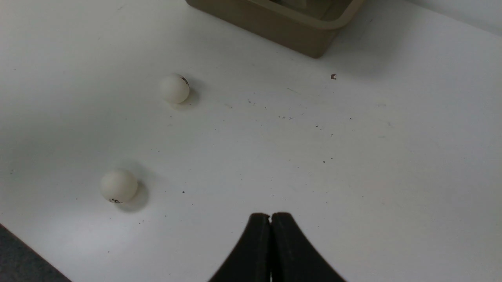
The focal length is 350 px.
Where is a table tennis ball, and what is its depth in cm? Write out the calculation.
Position in the image: (119, 181)
Edge pixels: (119, 169), (119, 203)
Apparent span = 203 - 169 = 34 px
True span: about 3.9 cm
Distance from the camera = focal length * true span / apparent span = 350 * 3.9 / 34 = 40.1 cm
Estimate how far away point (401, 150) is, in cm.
45.6
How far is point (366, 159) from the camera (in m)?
0.450
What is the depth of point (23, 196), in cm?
43.5
